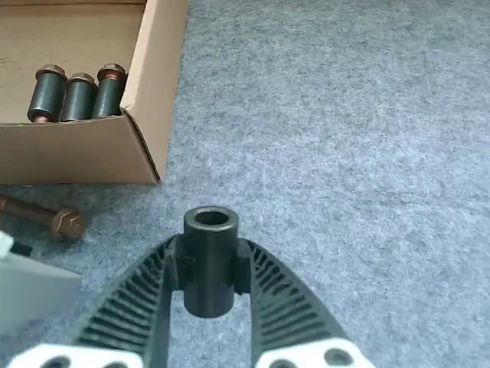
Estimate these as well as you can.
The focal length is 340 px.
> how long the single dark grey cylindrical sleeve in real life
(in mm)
Approx. 39 millimeters.
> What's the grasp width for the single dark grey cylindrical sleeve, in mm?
Approx. 18 millimeters.
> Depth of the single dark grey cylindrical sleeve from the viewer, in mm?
Approx. 114 millimeters.
